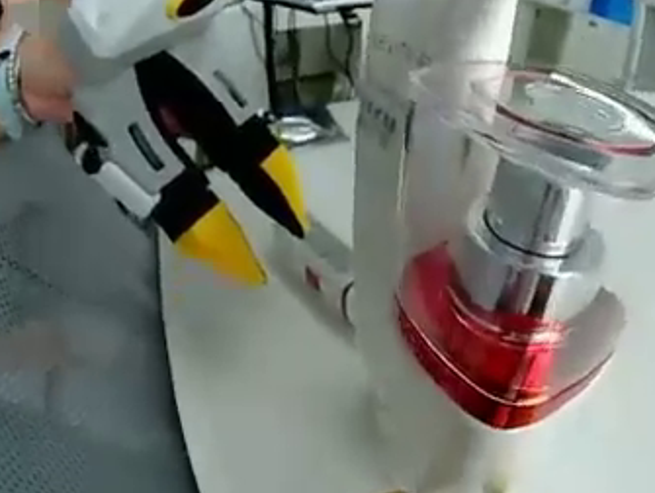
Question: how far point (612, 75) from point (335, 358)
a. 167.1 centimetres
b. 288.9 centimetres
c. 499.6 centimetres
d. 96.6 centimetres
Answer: b

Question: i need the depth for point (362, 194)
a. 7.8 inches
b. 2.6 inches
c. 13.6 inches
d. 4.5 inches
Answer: d

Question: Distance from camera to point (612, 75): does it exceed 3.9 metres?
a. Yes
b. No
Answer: b

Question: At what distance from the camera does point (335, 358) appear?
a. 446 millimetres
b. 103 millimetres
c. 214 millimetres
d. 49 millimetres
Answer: c

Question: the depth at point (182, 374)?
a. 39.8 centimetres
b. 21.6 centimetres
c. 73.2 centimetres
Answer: b

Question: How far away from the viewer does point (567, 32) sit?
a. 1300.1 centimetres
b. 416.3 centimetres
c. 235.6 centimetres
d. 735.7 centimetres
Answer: c

